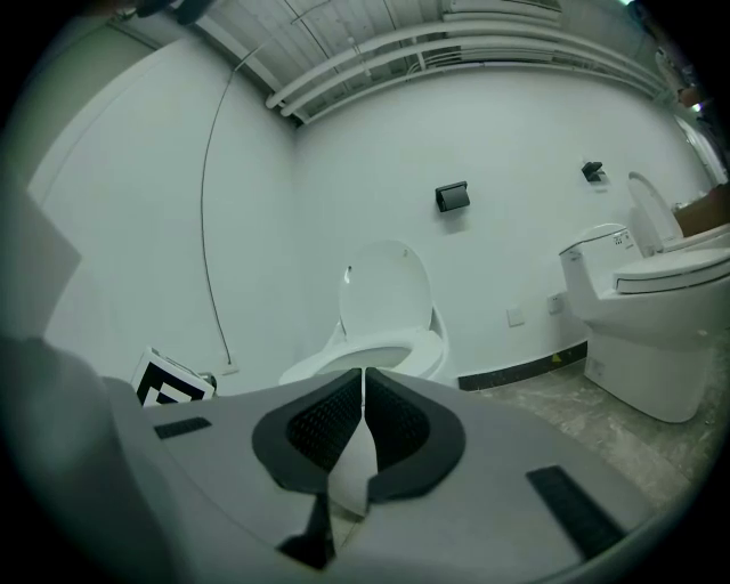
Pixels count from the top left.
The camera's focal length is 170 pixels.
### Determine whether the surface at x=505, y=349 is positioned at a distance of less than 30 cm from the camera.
no

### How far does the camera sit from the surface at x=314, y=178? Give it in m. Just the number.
1.283

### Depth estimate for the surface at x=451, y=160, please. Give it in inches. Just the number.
34.2

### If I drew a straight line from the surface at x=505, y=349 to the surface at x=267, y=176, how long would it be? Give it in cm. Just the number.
191.9

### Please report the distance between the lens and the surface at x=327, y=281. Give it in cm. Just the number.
115.2

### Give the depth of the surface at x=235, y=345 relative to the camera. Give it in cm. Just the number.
68.7

